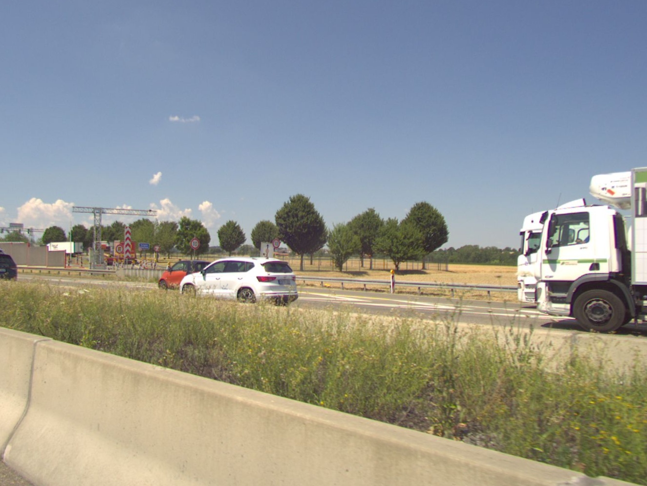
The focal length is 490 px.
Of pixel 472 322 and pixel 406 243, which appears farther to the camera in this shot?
pixel 406 243

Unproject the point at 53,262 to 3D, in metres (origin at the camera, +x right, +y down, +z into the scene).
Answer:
(-35.41, 2.44, 60.27)

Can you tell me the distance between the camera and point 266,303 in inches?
542

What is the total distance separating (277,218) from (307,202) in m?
4.61

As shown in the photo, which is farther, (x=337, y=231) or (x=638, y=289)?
(x=337, y=231)

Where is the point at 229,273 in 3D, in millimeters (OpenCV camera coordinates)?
(-2871, 918, 14651)

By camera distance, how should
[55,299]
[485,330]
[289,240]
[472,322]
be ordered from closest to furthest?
1. [55,299]
2. [485,330]
3. [472,322]
4. [289,240]

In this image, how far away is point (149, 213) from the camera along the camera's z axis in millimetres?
50430

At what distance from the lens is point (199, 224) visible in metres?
70.9

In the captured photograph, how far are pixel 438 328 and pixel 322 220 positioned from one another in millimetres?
56505

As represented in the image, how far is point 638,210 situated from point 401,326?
579 cm

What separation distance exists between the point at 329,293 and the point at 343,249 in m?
63.4

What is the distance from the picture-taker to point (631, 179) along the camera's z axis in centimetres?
1209

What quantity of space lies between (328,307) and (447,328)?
6051 mm

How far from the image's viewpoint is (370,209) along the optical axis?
257 ft

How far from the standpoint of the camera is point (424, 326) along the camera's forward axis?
39.3 ft

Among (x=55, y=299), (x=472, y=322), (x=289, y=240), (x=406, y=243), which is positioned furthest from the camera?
(x=406, y=243)

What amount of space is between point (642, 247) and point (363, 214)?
215 feet

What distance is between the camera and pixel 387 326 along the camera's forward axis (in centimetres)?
1191

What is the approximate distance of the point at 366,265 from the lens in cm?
7395

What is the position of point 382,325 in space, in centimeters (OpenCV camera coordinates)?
(138, 193, 1201)

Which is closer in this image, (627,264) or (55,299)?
(55,299)

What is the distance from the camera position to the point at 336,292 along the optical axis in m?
4.26
